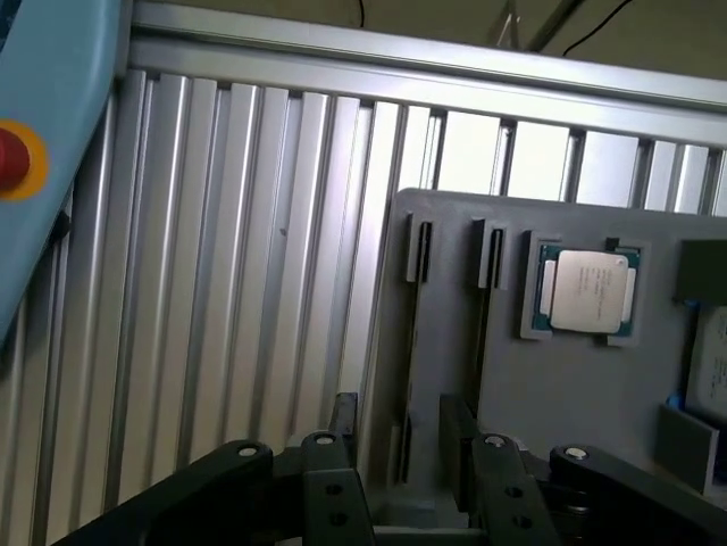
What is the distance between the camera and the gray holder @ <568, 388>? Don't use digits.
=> Twenty-five centimetres
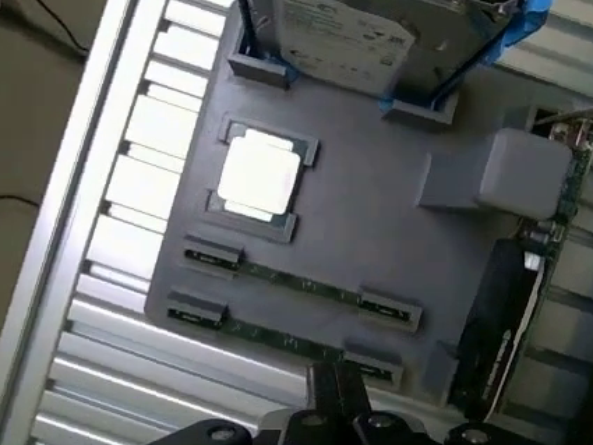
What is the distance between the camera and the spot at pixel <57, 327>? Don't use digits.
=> Thirty-five centimetres
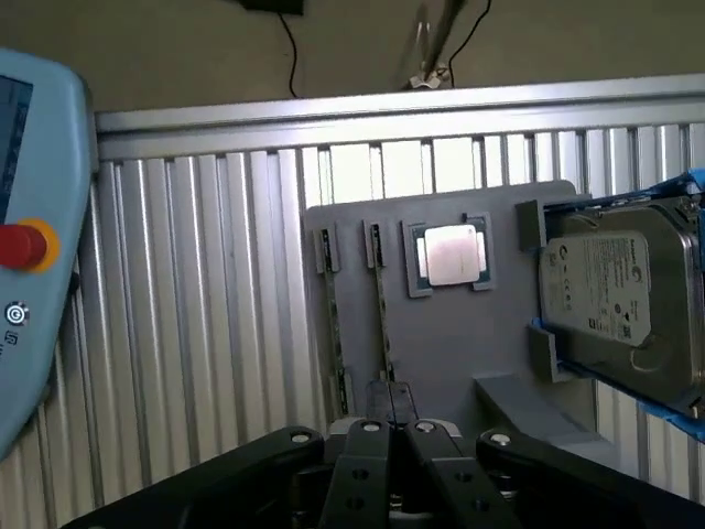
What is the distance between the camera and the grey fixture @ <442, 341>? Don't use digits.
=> Thirty-three centimetres
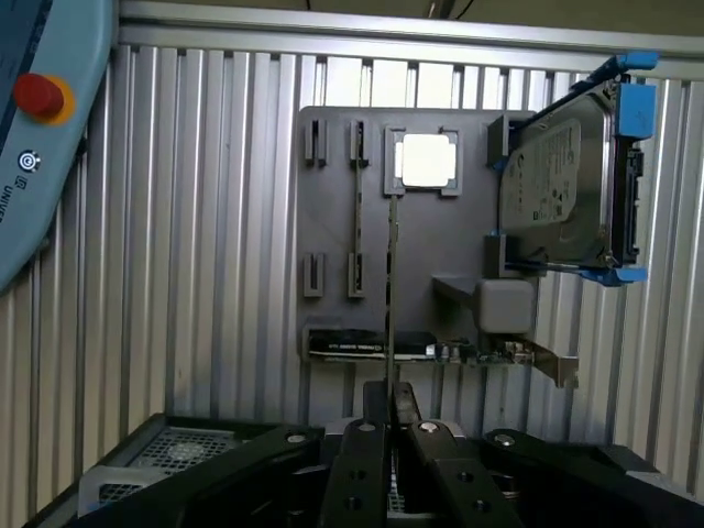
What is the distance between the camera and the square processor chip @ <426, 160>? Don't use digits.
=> Thirty-five centimetres
